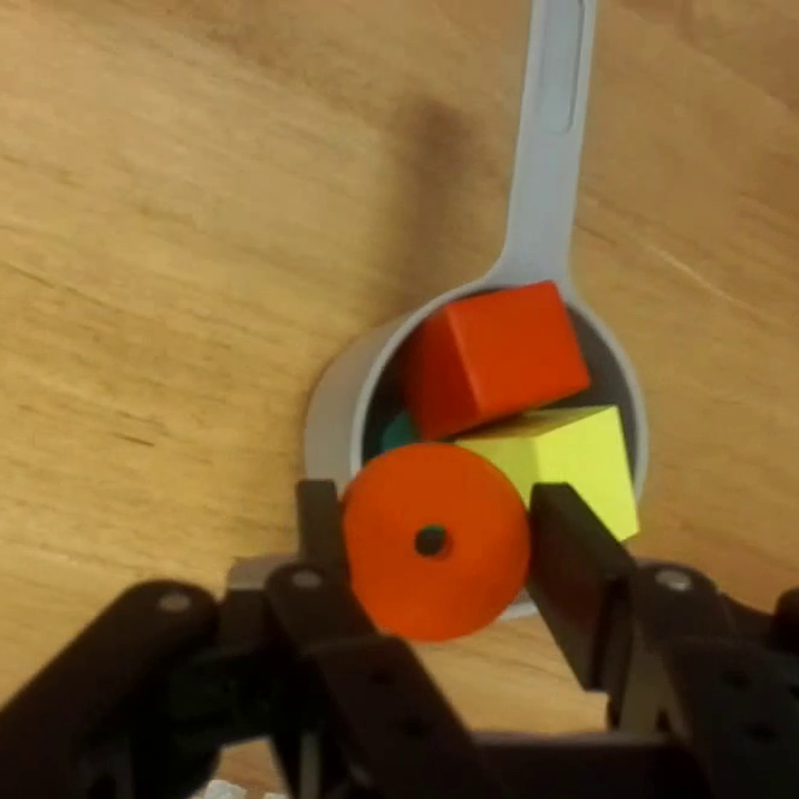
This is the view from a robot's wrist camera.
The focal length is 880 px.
(1) The red block located at (516, 350), length end to end? Use inches.
Solution: 1.8
(2) How wide is the red block located at (516, 350) where the fingers would close on it? Use inches.
Solution: 1.2
(3) closer to camera: the yellow-green block located at (583, 462) or the orange disk?
Solution: orange disk
(4) Measure the straight-line distance from the orange disk located at (426, 596) to the red block located at (516, 350). Use inches.
Solution: 2.9
(5) Estimate how far from the lens the red block located at (516, 350) is. Use inches.
Solution: 8.3
